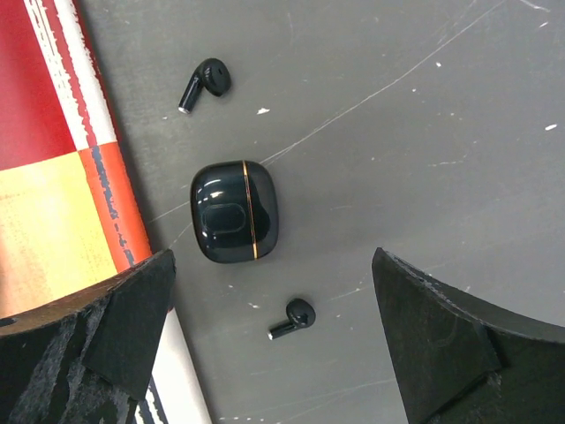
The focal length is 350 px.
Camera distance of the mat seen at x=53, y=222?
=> The mat seen at x=53, y=222 sits about 17.6 centimeters away.
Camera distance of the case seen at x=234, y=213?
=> The case seen at x=234, y=213 sits about 17.5 centimeters away.
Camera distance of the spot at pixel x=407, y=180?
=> The spot at pixel x=407, y=180 sits about 21.0 centimeters away.
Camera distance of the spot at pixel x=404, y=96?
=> The spot at pixel x=404, y=96 sits about 20.0 centimeters away.
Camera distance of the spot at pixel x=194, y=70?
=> The spot at pixel x=194, y=70 sits about 17.9 centimeters away.
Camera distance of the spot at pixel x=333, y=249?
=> The spot at pixel x=333, y=249 sits about 21.0 centimeters away.
